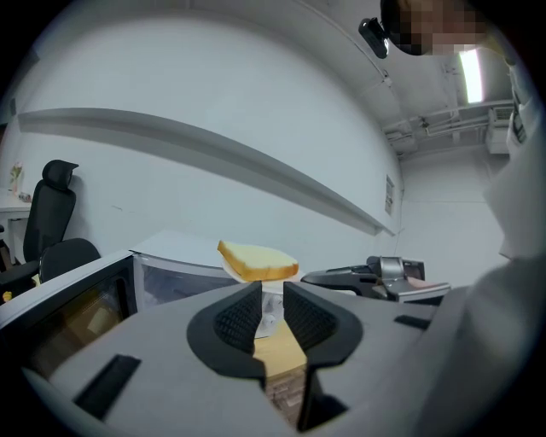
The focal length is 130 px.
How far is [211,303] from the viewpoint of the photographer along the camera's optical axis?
0.07 metres

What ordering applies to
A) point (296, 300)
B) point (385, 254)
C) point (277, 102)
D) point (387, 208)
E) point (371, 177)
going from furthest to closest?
1. point (385, 254)
2. point (387, 208)
3. point (371, 177)
4. point (277, 102)
5. point (296, 300)

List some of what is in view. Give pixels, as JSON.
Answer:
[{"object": "bread", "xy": [255, 261]}]

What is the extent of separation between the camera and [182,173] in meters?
0.63

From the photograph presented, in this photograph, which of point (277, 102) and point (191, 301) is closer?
point (191, 301)

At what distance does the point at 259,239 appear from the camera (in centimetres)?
85.0

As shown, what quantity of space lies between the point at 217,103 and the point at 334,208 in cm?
124.6

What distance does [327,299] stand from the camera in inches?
2.80

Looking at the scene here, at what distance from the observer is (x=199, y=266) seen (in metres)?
0.28

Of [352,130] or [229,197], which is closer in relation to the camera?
[229,197]

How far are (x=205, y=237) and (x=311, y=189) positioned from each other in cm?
87.0

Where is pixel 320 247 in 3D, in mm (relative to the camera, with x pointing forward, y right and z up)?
(1110, 427, -259)

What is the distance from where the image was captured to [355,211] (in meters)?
1.26

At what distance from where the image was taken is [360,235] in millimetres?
1440

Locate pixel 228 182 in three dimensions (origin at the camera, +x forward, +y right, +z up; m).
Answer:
(0.754, -0.276, 0.224)

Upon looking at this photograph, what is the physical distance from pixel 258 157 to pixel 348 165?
2.776ft

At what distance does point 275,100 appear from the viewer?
693 millimetres

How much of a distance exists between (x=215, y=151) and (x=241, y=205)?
378 millimetres
